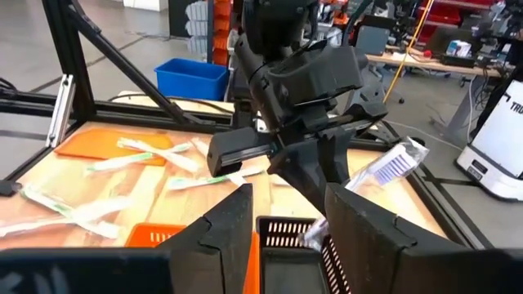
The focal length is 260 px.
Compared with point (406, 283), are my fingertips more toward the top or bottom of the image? top
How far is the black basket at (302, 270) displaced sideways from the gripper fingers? right by 43 mm
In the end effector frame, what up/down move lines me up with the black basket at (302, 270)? down by 224 mm
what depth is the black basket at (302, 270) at around 356 mm
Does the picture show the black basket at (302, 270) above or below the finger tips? below
